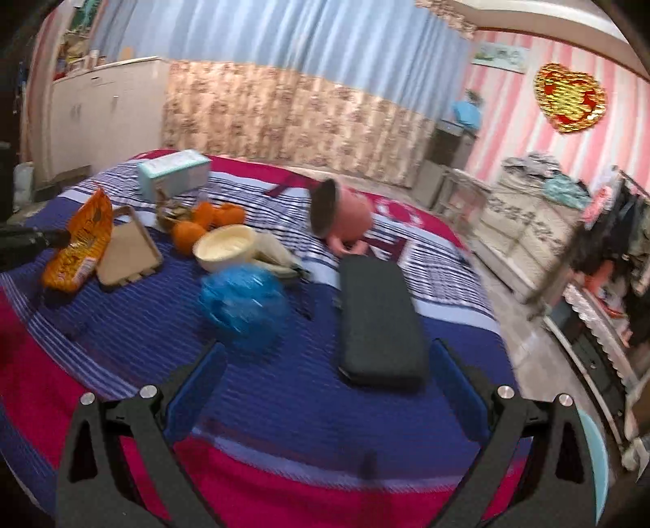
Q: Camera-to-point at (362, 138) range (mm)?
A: 2398 millimeters
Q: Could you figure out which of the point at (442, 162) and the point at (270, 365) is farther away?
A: the point at (442, 162)
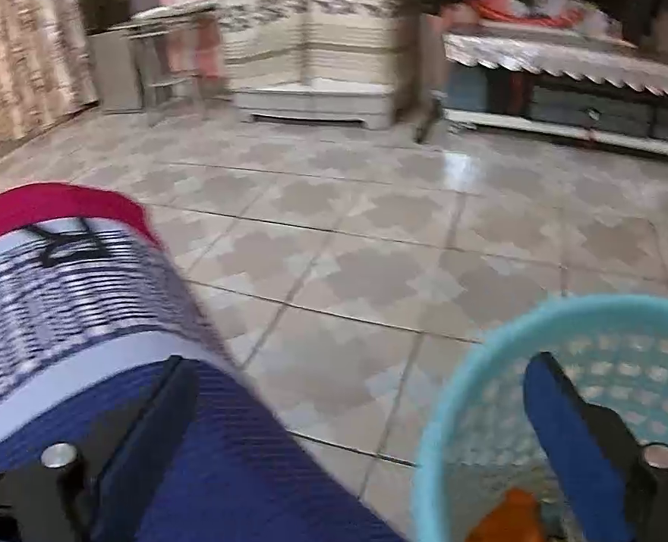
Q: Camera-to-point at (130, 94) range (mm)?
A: 2370 millimeters
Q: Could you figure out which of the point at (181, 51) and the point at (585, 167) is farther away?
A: the point at (181, 51)
